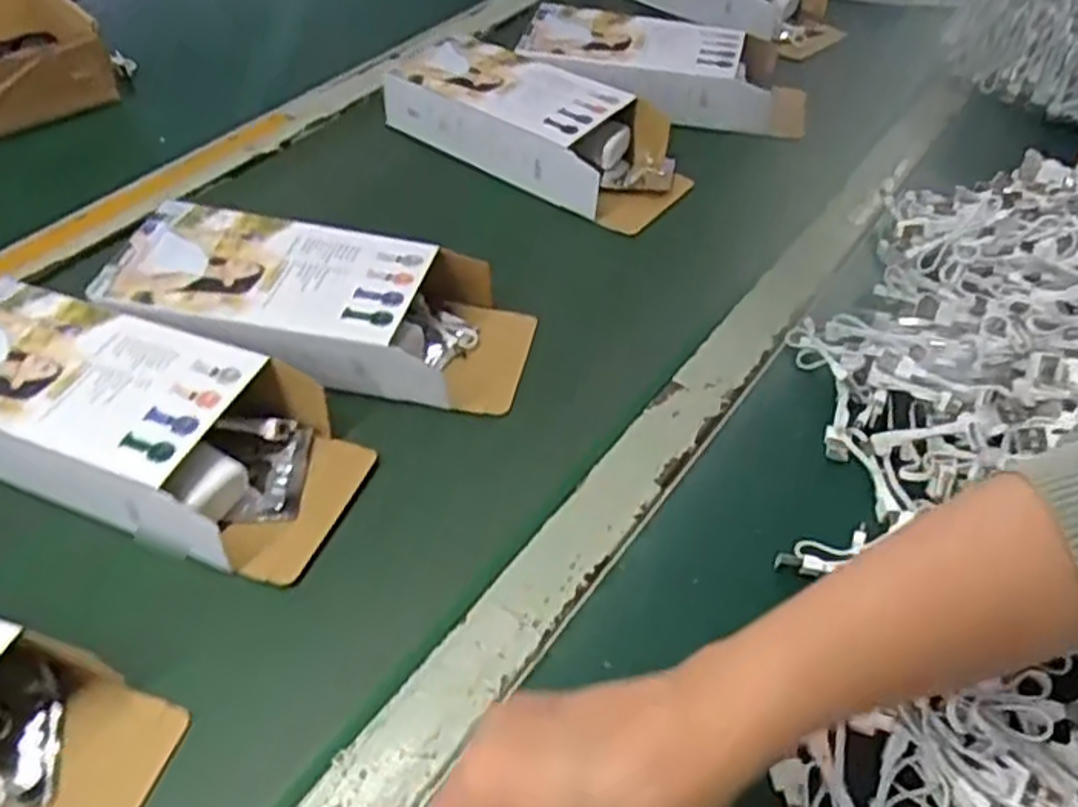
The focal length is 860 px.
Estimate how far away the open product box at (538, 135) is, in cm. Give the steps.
Edge pixels: (398, 64), (688, 192)
Physical span ≈ 26.0 cm
Apparent span = √((688 - 398)² + (192 - 64)²) = 317 px
Depth = focal length · physical span / apparent span = 860 · 26.0 / 317 = 70.5 cm
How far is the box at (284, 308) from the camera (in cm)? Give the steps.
Edge pixels: (101, 268), (531, 342)
Physical span ≈ 27.5 cm
Apparent span = √((531 - 101)² + (342 - 268)²) = 436 px
Depth = focal length · physical span / apparent span = 860 · 27.5 / 436 = 54.2 cm
